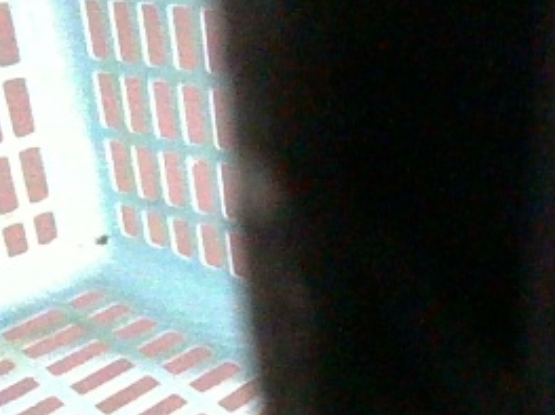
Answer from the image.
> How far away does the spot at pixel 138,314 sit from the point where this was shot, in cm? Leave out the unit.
32.3
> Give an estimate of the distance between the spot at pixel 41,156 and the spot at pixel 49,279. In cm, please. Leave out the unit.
4.8
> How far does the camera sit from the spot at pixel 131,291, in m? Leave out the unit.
0.333
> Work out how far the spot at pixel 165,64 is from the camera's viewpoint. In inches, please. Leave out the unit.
12.0
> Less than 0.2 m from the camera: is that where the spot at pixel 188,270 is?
no
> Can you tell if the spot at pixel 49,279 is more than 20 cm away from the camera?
yes
